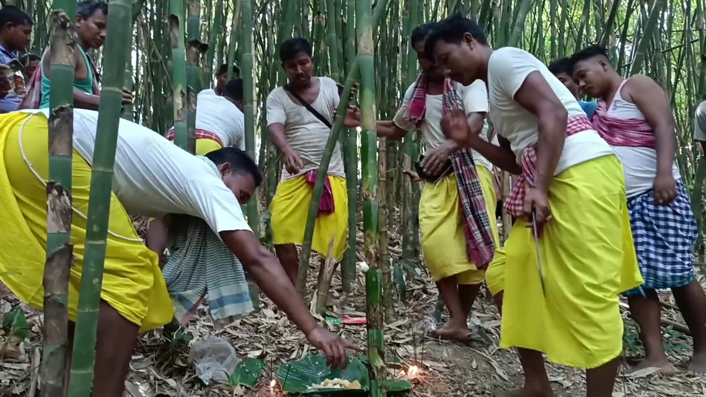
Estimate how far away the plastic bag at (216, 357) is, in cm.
190.7
